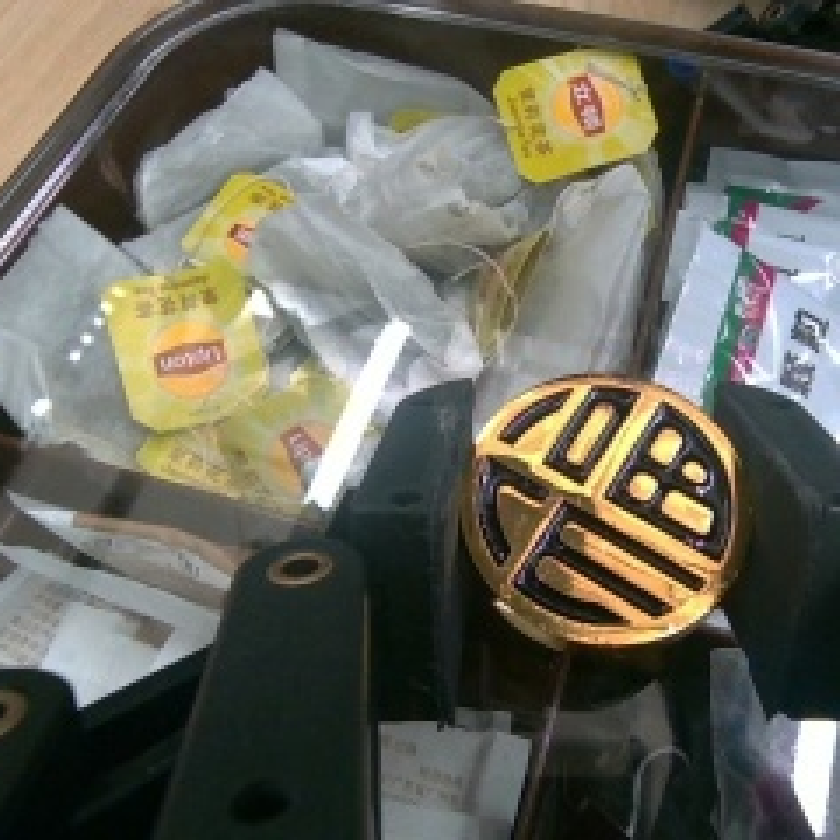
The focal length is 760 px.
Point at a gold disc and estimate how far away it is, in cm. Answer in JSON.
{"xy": [607, 512], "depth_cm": 9.0}
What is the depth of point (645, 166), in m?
0.170
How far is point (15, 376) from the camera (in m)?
0.137
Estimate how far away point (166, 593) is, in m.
0.123
